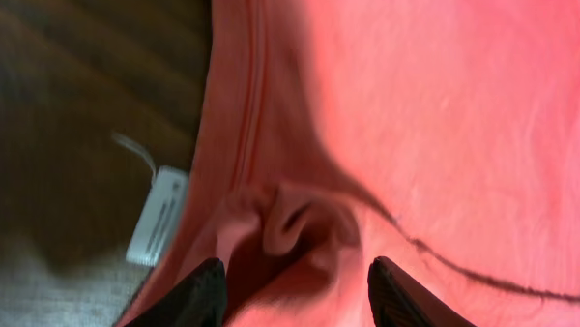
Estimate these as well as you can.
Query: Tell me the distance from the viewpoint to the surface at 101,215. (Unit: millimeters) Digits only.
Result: 100
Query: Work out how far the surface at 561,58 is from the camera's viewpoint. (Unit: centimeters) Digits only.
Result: 28.3
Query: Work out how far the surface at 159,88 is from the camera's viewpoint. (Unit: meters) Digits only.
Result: 0.104
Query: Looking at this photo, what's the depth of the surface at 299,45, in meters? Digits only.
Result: 0.131
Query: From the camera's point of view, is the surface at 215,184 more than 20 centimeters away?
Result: No.
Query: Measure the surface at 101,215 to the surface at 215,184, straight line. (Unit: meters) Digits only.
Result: 0.037
